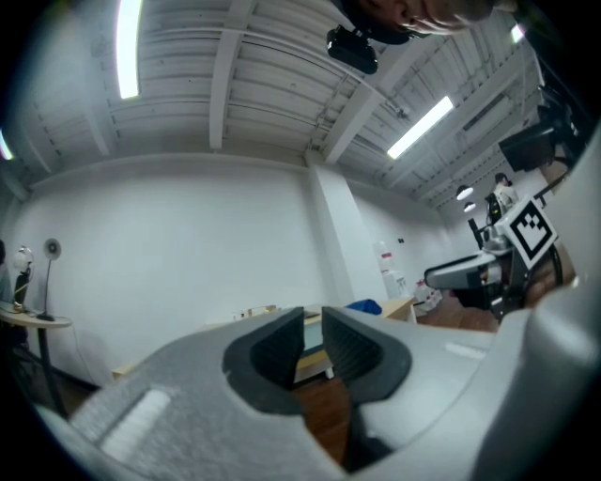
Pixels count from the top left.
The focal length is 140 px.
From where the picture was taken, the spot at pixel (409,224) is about 281 cm away.
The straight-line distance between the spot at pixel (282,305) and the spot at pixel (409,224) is 322 cm.
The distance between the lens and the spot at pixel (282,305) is 122 cm.
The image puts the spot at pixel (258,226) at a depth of 145 cm.
